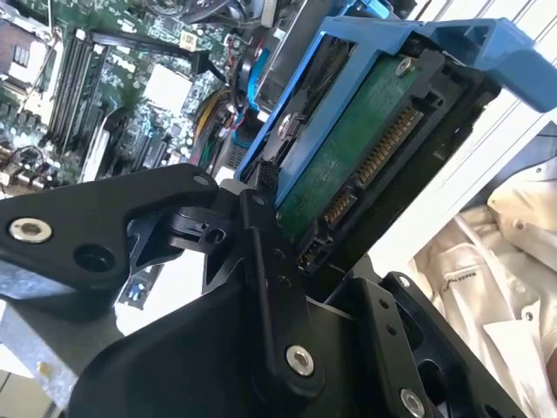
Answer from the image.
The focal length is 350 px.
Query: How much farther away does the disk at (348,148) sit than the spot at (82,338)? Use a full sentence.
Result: Subtracting the depth of the spot at (82,338) from that of the disk at (348,148) gives 45 millimetres.
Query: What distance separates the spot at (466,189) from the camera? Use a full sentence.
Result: The picture puts the spot at (466,189) at a depth of 509 millimetres.
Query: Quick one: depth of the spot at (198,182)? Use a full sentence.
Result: Judging by eye, the spot at (198,182) is 105 millimetres from the camera.
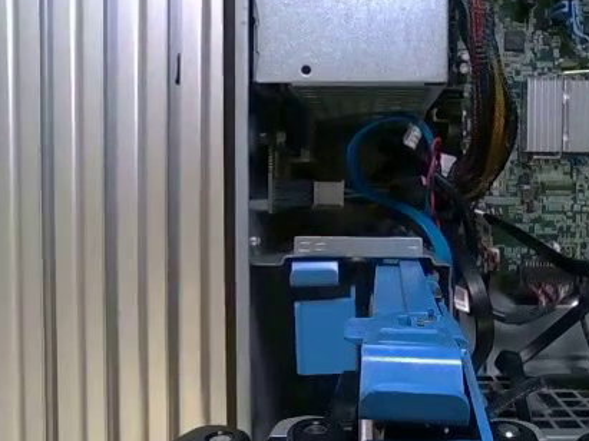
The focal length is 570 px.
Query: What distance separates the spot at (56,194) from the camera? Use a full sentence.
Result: The picture puts the spot at (56,194) at a depth of 369 millimetres.
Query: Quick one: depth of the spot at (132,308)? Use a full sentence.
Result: Judging by eye, the spot at (132,308) is 367 millimetres from the camera.
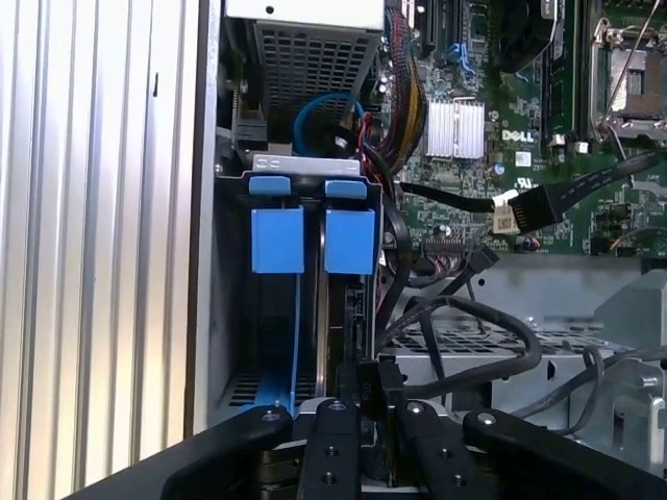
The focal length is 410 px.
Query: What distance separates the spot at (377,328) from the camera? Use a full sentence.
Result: The picture puts the spot at (377,328) at a depth of 229 millimetres.
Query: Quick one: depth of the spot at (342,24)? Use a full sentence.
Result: Judging by eye, the spot at (342,24) is 161 millimetres from the camera.
